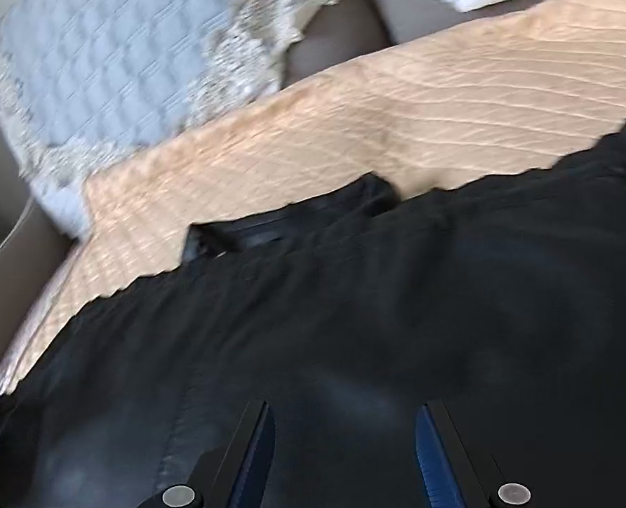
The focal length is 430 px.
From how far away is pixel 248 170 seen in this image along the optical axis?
48.1 cm

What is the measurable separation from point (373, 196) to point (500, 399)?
0.187m

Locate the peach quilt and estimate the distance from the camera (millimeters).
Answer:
[485,101], 348 millimeters

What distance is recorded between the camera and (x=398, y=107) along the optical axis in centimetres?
43.2

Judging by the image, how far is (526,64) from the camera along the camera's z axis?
357 millimetres

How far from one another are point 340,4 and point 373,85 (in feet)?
0.400

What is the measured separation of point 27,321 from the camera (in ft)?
1.970

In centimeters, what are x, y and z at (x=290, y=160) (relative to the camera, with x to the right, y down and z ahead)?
(-2.4, -9.8, 44.3)

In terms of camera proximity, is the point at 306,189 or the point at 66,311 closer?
the point at 306,189

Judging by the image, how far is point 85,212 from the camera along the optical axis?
0.687 meters

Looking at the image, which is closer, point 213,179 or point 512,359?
point 512,359

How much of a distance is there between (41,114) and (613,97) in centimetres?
82.6

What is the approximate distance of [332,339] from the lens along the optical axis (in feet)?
0.649

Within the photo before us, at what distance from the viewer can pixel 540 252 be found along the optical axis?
0.177 meters

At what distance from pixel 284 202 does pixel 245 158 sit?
6.02 inches

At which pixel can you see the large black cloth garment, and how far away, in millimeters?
[485,325], 164 millimeters

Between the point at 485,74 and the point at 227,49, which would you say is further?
the point at 227,49

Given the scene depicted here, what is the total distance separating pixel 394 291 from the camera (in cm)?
20.2

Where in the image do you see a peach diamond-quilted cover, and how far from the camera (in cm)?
(521,94), 32.8 cm

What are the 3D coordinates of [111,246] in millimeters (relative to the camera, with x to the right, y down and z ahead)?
(-279, -16, 552)
